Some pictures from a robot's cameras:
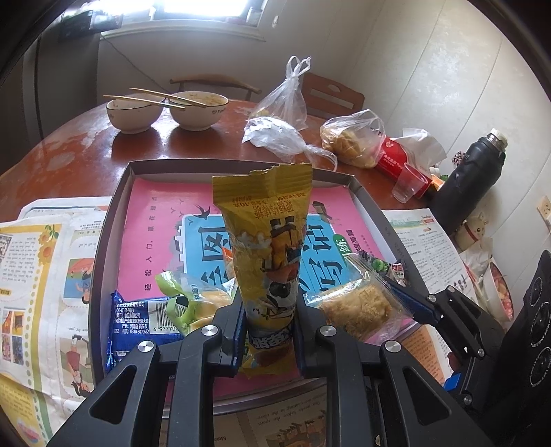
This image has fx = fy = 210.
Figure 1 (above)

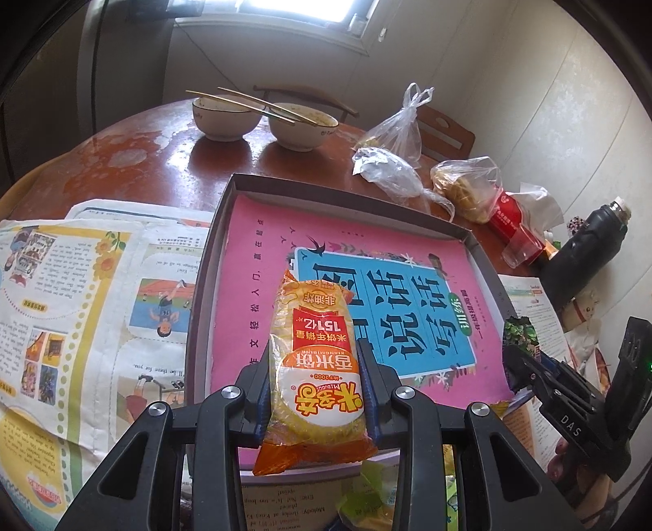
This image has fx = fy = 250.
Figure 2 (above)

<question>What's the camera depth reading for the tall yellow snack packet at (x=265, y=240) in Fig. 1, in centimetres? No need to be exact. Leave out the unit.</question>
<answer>6</answer>
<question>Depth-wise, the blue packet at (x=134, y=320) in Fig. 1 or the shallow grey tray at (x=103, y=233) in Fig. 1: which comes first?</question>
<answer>blue packet</answer>
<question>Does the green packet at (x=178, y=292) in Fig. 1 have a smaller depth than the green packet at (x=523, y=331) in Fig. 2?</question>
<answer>yep</answer>
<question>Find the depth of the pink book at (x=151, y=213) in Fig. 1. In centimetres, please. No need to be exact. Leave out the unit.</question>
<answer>18</answer>
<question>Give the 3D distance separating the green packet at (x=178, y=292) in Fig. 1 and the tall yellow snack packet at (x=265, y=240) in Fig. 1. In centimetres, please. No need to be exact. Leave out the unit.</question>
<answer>8</answer>
